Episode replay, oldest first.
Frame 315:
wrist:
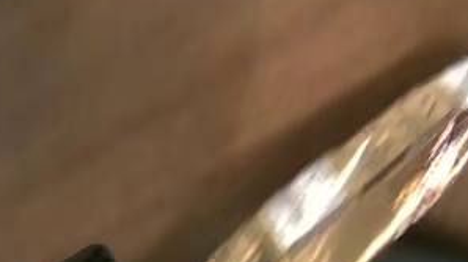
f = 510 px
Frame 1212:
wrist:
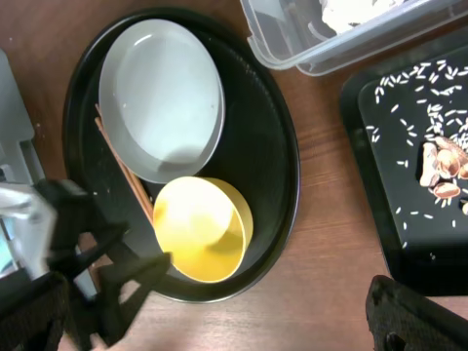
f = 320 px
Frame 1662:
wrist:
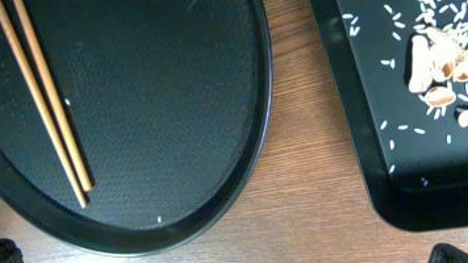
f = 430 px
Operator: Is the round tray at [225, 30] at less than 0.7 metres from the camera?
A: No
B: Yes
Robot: B
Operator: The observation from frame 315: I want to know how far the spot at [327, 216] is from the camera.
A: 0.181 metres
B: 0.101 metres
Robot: A
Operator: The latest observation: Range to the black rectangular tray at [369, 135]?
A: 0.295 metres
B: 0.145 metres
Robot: A
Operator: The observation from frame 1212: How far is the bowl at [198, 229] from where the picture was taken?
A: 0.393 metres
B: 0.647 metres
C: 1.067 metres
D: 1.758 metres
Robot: A
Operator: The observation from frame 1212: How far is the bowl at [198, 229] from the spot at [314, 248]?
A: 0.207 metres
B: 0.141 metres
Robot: B
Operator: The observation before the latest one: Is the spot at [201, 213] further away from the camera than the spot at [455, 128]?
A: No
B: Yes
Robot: B
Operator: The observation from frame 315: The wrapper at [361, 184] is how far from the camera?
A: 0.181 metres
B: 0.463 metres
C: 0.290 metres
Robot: A
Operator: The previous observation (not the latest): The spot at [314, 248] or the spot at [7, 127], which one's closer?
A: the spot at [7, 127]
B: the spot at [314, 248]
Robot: B
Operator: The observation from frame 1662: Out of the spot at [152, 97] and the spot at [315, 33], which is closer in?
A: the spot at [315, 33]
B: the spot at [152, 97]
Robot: A
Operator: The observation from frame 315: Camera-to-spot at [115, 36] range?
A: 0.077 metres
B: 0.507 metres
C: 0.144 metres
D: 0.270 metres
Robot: D
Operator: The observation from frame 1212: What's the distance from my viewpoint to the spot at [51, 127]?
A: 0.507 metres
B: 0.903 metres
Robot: A
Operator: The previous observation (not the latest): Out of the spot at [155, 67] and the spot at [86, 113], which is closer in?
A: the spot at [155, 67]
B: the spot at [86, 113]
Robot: A
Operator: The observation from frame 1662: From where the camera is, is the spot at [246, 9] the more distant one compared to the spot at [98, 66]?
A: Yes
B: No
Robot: B
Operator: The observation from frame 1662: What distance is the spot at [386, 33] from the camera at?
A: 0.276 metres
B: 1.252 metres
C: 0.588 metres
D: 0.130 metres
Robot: A
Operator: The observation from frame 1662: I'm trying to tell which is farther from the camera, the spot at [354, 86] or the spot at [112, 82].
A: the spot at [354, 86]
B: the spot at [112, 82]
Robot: B
